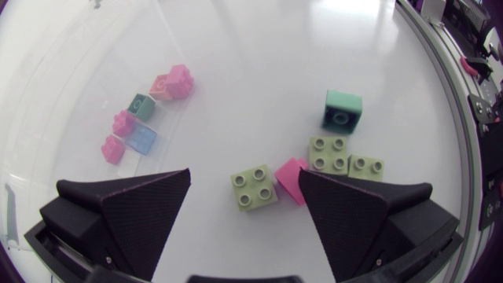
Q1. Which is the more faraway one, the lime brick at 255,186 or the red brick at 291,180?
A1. The lime brick.

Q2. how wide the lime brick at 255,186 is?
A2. 3.1 cm.

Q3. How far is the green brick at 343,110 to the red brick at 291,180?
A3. 6.9 cm.

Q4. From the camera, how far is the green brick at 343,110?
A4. 12.4 cm.

